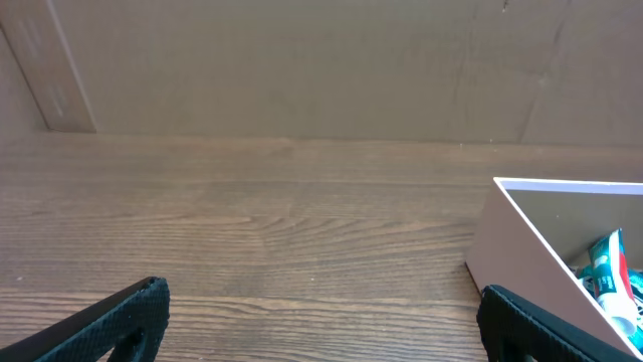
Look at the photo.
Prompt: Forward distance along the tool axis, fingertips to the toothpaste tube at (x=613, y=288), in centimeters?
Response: Approximately 10 centimeters

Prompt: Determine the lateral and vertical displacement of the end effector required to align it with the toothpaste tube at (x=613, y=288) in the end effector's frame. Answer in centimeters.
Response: Right 20 centimeters, down 9 centimeters

